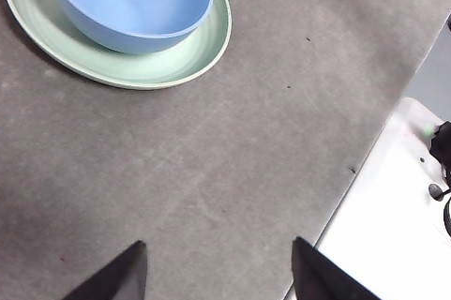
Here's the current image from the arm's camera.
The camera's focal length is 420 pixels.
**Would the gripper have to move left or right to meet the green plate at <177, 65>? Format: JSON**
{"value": "left"}

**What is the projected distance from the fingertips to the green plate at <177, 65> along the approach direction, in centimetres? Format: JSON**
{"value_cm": 29.1}

